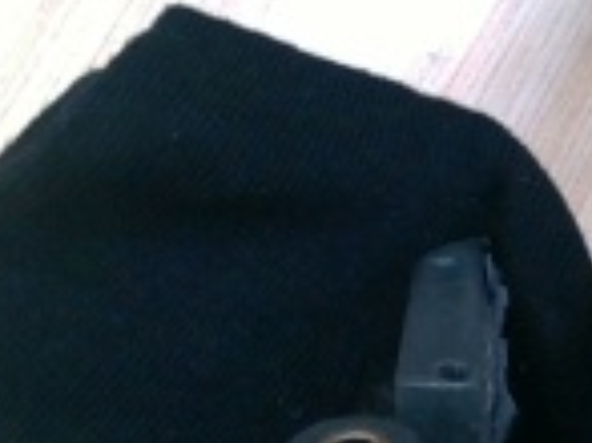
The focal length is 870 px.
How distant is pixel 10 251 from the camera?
0.09 metres

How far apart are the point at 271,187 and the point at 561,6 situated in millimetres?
90

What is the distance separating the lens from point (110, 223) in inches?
3.65

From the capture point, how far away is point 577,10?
159 mm

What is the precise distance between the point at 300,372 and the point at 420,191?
0.02m

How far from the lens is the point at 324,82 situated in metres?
0.10

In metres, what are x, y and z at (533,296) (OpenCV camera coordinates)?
(0.026, 0.008, 0.091)

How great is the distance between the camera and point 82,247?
92mm

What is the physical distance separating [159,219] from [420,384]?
0.117 ft

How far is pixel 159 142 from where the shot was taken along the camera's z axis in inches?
3.69

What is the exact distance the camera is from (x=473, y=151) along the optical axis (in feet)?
0.32

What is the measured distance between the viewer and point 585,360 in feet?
0.28

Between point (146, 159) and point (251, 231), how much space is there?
0.01 m

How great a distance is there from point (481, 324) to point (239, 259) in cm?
2.7

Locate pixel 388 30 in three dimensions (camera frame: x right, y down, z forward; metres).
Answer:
(0.018, -0.035, 0.162)

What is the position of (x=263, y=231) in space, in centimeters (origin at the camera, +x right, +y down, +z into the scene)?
(-0.3, 0.1, 9.5)

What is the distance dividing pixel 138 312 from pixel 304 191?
2.1cm

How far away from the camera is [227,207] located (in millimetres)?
95
